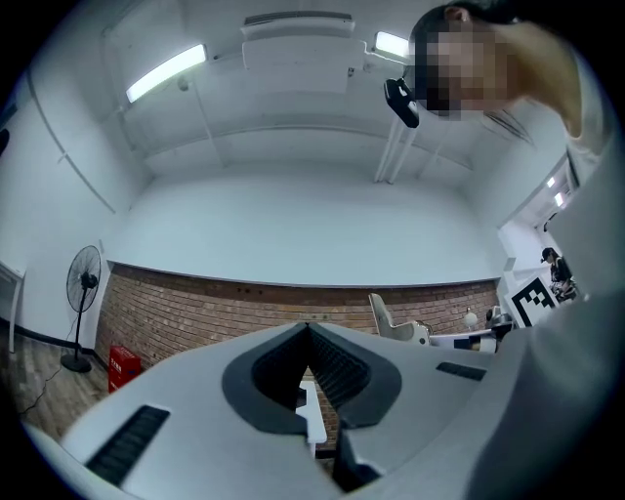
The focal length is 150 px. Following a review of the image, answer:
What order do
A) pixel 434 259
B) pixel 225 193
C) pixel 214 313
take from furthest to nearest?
1. pixel 225 193
2. pixel 434 259
3. pixel 214 313

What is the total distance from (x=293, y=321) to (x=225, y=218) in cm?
125.7

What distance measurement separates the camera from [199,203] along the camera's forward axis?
5.071 ft

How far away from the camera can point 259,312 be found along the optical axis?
3.733ft

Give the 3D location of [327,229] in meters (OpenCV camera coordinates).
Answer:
(0.147, -0.204, 1.418)

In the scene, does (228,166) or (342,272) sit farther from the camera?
(228,166)

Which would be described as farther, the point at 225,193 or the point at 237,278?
the point at 225,193

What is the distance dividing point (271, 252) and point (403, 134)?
2146 millimetres

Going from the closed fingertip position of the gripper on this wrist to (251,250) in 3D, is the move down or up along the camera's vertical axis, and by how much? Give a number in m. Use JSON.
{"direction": "up", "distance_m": 0.048}

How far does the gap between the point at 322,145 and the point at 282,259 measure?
1.674 metres

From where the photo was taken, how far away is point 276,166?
1.920m

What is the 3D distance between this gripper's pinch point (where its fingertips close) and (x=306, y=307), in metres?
1.158

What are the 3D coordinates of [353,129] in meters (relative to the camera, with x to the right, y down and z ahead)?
(0.531, -1.584, 1.578)

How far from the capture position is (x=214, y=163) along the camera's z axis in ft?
6.333

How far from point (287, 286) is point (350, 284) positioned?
1.759ft

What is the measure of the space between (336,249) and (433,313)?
1196 mm

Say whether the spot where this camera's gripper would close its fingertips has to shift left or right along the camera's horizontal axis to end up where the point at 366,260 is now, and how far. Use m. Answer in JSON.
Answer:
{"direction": "right", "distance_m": 0.478}

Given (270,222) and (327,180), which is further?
(327,180)

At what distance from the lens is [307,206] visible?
5.097 feet

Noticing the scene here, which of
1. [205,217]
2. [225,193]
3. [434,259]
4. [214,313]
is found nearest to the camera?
[214,313]

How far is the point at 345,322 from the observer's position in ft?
3.717

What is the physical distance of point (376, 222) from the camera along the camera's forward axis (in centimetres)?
150.2

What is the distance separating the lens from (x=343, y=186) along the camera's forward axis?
1.761 metres

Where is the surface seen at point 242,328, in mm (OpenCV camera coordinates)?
(-576, 652, 1065)

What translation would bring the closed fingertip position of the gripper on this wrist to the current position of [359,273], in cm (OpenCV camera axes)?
(39.4, 15.2, 109.9)

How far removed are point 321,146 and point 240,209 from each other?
1.384m

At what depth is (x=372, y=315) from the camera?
3.817 feet
